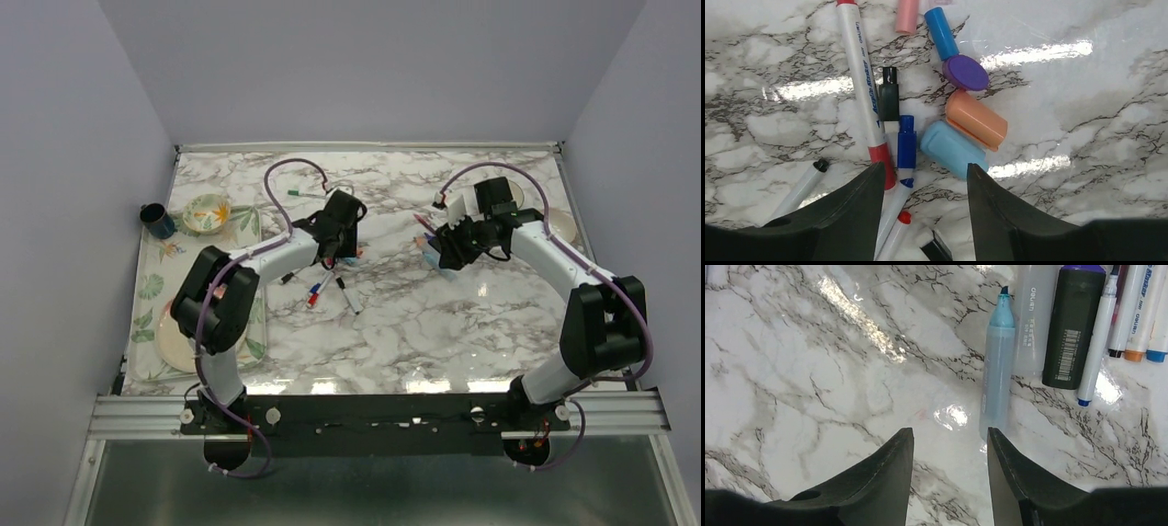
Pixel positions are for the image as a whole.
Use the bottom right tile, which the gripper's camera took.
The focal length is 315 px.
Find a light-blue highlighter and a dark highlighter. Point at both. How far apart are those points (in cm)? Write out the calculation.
Light-blue highlighter: pixel (996, 368), depth ~ 20.1 cm
Dark highlighter: pixel (1074, 311), depth ~ 19.1 cm
Gap across the image ~ 5.8 cm
Depth gap = 20.1 - 19.1 = 1.0 cm
Straight-line distance = sqrt(gap across the image**2 + depth gap**2) = sqrt(5.8**2 + 1.0**2) = 5.9 cm
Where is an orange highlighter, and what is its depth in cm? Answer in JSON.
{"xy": [1034, 300], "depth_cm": 19.3}
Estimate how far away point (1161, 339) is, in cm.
19.0
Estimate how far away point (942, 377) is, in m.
0.228
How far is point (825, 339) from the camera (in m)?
0.234
